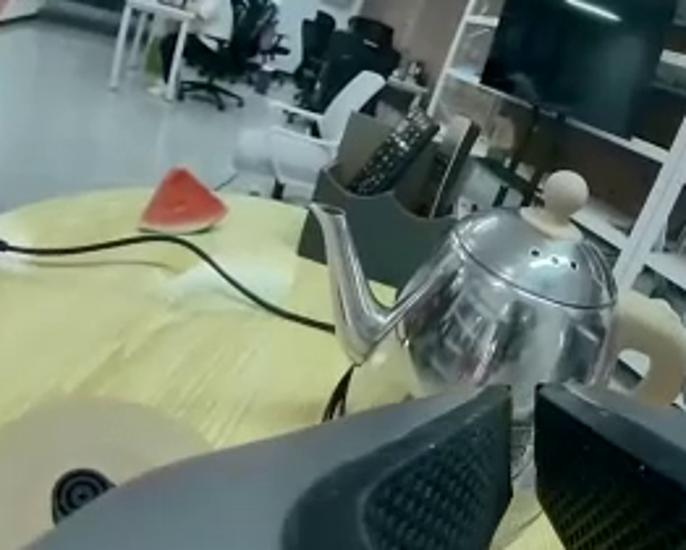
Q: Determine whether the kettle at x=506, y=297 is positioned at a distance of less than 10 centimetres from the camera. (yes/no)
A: No
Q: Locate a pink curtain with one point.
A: I can't spot any pink curtain.
